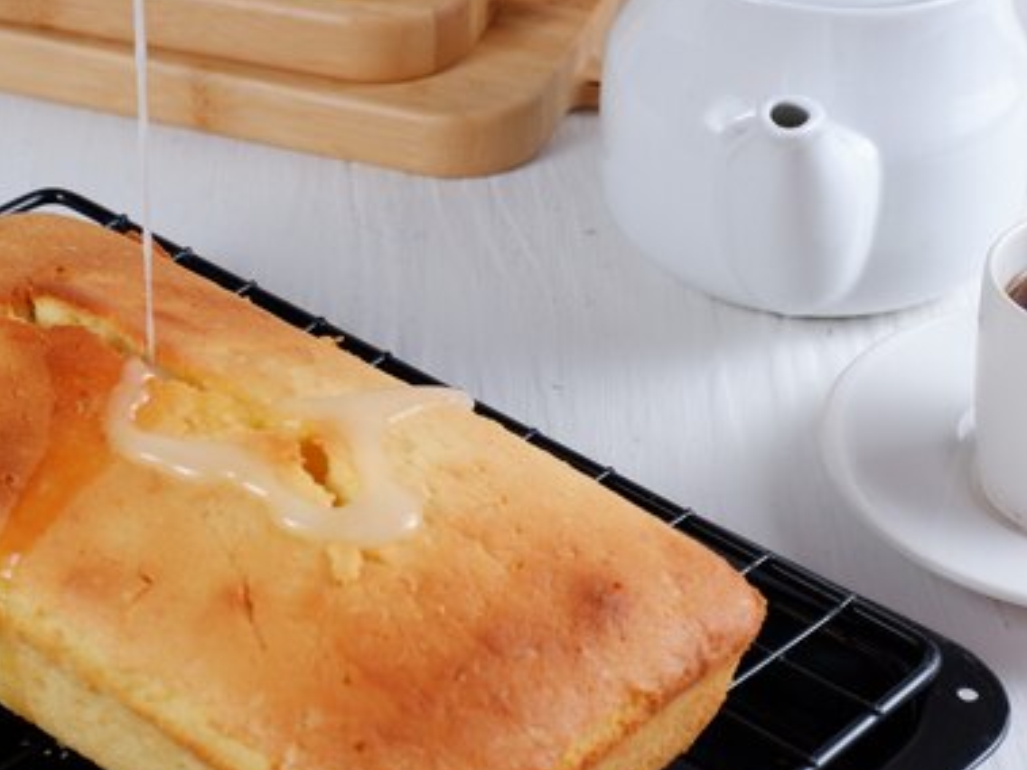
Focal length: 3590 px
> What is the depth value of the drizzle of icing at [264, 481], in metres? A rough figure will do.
0.78 metres.
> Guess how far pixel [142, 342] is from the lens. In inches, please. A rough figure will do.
32 inches.
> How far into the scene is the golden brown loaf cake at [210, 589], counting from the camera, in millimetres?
761 millimetres.
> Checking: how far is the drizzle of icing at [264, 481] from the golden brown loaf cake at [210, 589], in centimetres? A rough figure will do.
3 centimetres.
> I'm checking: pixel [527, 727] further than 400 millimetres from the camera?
Yes.
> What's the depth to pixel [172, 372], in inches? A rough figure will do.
32 inches.
